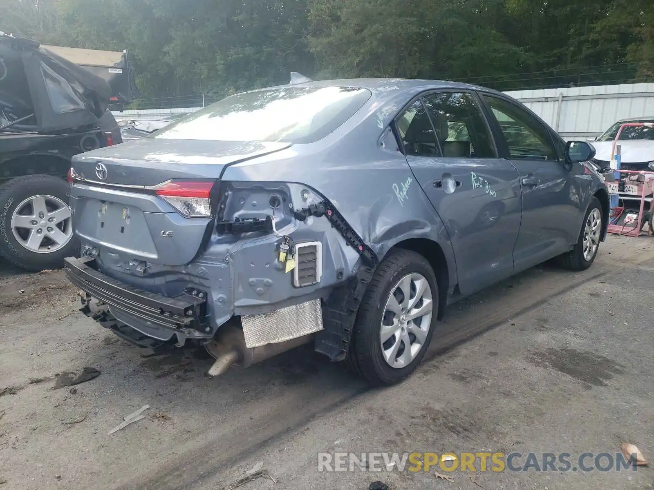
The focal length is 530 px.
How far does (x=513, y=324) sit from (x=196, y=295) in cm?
271

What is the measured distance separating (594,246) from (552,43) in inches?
856

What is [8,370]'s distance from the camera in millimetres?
3506

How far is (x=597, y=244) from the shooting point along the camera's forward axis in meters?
5.78

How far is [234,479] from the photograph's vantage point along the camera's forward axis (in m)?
2.46

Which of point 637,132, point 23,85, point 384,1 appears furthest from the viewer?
point 384,1

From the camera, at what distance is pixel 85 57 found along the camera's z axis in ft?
27.0

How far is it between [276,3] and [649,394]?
83.8 ft

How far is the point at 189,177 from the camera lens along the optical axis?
2.53m

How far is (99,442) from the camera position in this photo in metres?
2.74

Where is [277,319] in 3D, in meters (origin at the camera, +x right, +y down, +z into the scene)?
(-0.25, 0.37, 2.70)

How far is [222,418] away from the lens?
9.66 feet

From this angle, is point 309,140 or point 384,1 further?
point 384,1

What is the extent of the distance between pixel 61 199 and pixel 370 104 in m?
3.95

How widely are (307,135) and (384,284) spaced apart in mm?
936

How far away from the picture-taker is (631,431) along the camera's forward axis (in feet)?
9.23

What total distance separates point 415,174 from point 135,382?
84.6 inches

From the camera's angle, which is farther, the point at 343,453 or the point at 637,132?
the point at 637,132

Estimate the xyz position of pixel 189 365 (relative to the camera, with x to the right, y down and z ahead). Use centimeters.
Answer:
(-90, 80, 352)

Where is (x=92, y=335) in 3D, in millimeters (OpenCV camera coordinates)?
(-1780, 684, 4055)

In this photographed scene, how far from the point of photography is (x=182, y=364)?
3545 mm

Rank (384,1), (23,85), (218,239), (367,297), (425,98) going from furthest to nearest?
(384,1) > (23,85) > (425,98) > (367,297) > (218,239)

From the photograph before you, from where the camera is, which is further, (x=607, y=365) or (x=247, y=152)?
(x=607, y=365)
